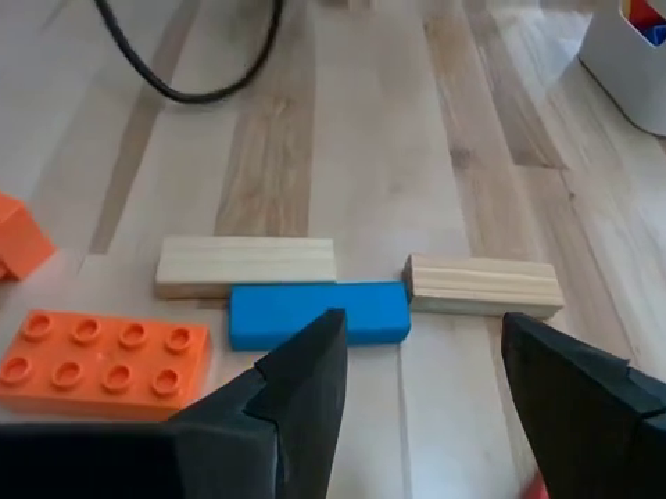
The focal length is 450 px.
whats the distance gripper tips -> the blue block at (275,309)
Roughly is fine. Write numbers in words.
four inches
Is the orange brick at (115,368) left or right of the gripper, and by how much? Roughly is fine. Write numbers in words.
left four inches
